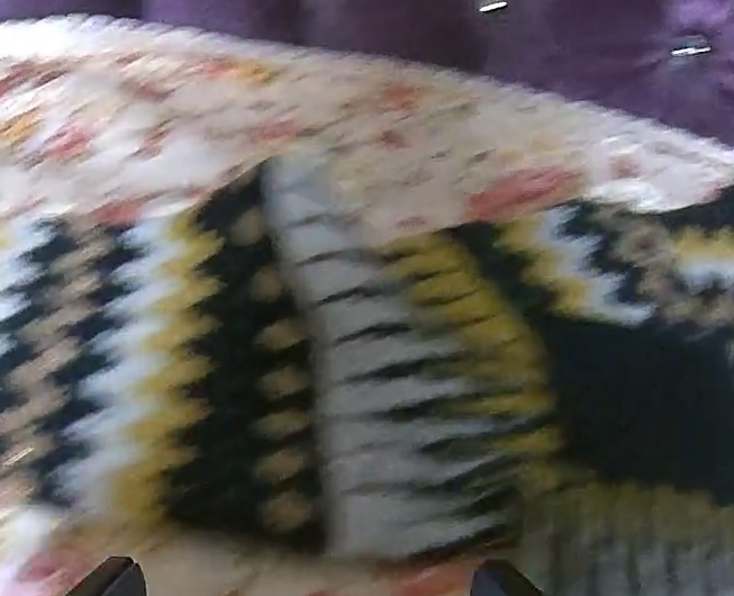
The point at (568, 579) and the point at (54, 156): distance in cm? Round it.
25 centimeters
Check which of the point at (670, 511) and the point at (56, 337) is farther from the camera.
the point at (56, 337)
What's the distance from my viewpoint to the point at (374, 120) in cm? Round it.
36 centimeters
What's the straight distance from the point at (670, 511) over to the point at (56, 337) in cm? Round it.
18 centimeters
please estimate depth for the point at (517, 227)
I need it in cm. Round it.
29 centimeters
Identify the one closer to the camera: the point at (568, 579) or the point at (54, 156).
the point at (568, 579)
